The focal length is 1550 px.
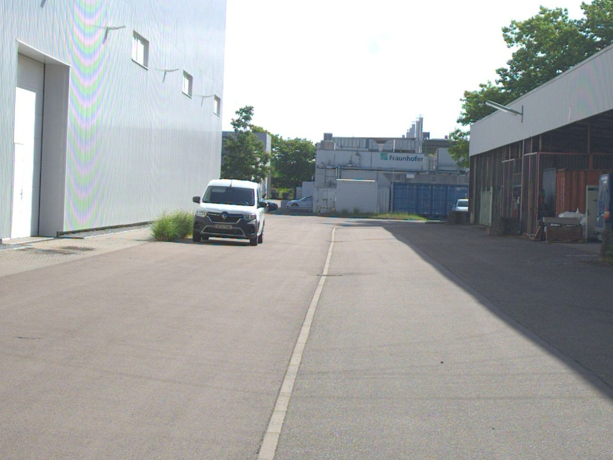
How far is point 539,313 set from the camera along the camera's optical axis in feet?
66.5

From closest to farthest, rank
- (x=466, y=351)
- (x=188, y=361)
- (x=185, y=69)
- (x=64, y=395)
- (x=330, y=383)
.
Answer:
(x=64, y=395)
(x=330, y=383)
(x=188, y=361)
(x=466, y=351)
(x=185, y=69)

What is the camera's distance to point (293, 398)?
11798mm

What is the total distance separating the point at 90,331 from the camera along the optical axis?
50.6ft

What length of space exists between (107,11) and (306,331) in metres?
27.5

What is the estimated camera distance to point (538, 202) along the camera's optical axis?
62.3 m

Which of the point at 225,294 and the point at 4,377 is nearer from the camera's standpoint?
the point at 4,377

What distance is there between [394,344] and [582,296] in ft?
28.1

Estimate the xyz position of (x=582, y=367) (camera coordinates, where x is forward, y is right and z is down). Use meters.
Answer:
(13.50, 2.41, 1.19)

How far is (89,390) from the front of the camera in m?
11.4

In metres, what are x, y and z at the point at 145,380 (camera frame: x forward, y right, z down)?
(12.02, -1.25, 1.16)

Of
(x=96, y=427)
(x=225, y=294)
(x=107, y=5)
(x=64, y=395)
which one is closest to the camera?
(x=96, y=427)

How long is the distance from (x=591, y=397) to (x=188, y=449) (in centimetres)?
362

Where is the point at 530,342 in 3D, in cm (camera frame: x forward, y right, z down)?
(1610, 233, 116)

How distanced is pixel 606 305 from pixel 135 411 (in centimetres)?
1235

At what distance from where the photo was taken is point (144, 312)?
18122 mm

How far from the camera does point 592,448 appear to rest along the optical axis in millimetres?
9180

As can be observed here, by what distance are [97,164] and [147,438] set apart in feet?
110

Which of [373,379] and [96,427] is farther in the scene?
[373,379]

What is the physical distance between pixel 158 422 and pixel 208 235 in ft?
108

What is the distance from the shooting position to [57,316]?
16.9 m

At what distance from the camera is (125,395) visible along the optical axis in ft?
36.4

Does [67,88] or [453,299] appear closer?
[453,299]
